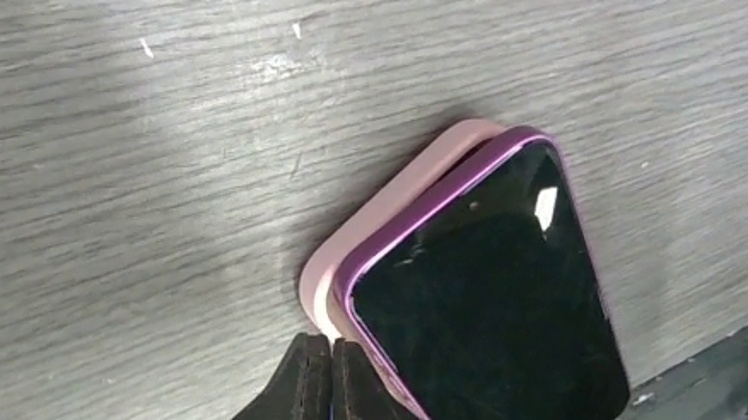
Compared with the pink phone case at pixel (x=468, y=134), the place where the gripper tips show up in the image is lower.
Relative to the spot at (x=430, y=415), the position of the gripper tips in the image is higher.
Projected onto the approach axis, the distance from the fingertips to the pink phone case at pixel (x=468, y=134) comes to 2 inches.
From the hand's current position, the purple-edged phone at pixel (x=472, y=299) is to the right.
